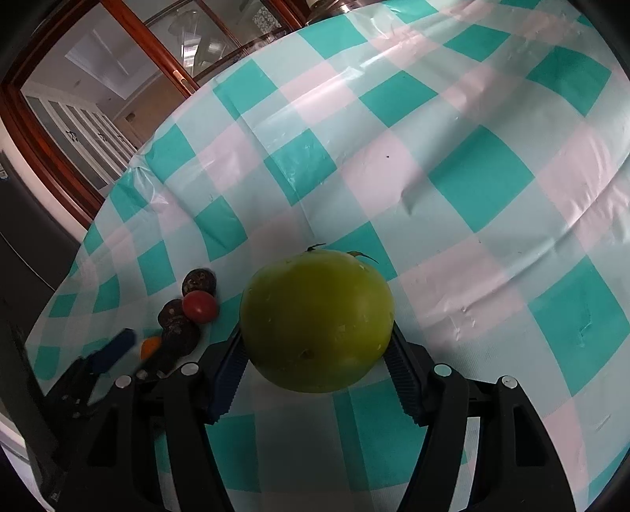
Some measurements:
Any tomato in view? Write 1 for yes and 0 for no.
1
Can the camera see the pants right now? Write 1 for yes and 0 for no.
0
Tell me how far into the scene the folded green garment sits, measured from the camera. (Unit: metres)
not in view
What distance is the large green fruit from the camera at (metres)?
0.08 m
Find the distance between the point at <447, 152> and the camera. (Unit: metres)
0.14 m
